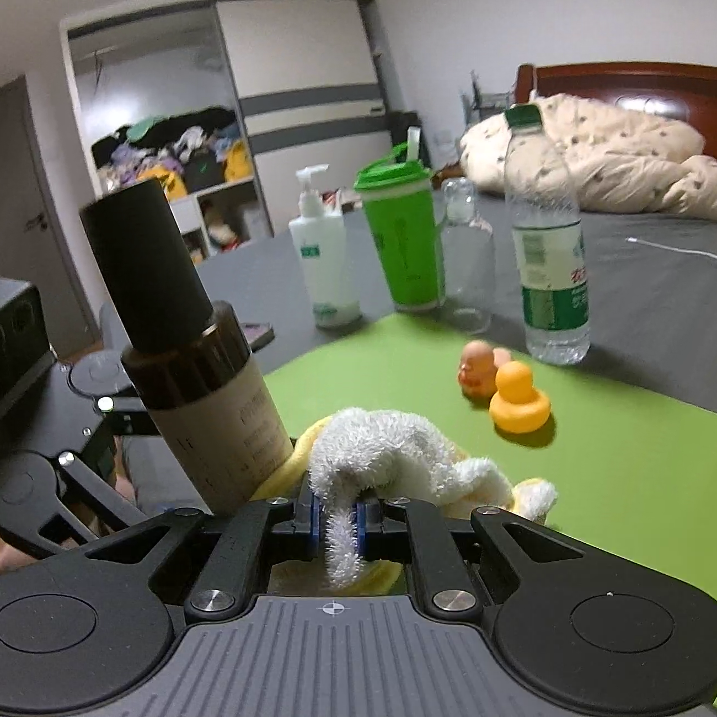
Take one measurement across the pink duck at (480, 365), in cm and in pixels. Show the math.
True span ~ 4.5 cm
Opposite edges: (465, 396), (491, 345)
Apparent span = sqrt((491 - 465)**2 + (396 - 345)**2) = 57 px
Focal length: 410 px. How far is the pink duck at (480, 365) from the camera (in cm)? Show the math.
Distance from the camera = focal length * true span / apparent span = 410 * 4.5 / 57 = 32.4 cm
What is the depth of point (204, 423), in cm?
13.2
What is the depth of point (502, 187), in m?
1.002
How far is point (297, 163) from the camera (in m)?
2.252
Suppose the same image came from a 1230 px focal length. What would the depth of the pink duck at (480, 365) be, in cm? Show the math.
Distance from the camera = focal length * true span / apparent span = 1230 * 4.5 / 57 = 97.1 cm
